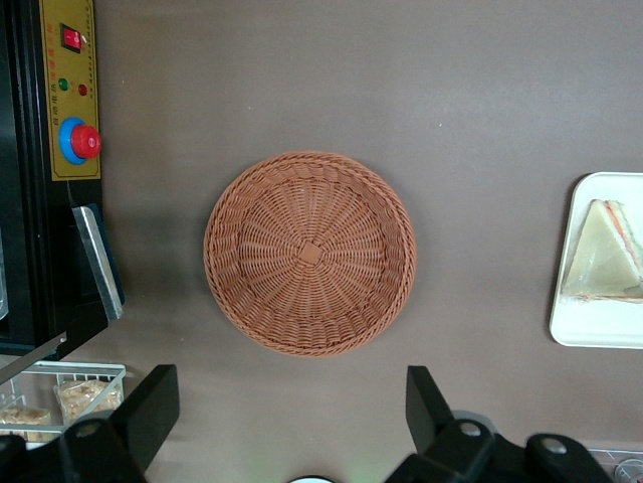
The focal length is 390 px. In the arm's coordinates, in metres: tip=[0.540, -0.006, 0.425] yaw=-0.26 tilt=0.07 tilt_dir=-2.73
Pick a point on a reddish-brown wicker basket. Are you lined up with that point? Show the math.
Reddish-brown wicker basket: at (309, 254)
Going straight down, the gripper lands at: (329, 223)
Error right in the picture ≈ -0.029 m
Error up in the picture ≈ -0.045 m
Picture right, in the arm's axes = (cos(yaw), sin(yaw)) = (cos(-0.26), sin(-0.26)) = (0.966, -0.257)
Picture up, in the arm's axes = (-sin(yaw), cos(yaw)) = (0.257, 0.966)
Move = error right × picture right + error up × picture up = -0.029 × (0.966, -0.257) + (-0.045) × (0.257, 0.966) = (-0.040, -0.036) m
Target = tip + move = (0.540, -0.006) + (-0.040, -0.036) = (0.500, -0.042) m
Length of the move = √((-0.040)² + (-0.036)²) = 0.054 m
Lined up (within 0.02 m)? 0.054 ≥ 0.02, so no
